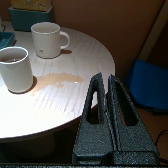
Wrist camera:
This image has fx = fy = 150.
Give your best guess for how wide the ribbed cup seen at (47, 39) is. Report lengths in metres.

0.123 metres

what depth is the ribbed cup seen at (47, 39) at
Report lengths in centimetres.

47.7 centimetres

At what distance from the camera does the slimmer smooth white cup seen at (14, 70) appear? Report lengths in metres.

0.338 metres

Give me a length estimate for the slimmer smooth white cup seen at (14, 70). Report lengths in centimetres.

11.9 centimetres

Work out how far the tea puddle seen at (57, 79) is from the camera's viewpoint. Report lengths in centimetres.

45.3 centimetres

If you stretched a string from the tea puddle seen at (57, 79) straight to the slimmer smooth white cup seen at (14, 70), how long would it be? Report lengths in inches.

5.3 inches

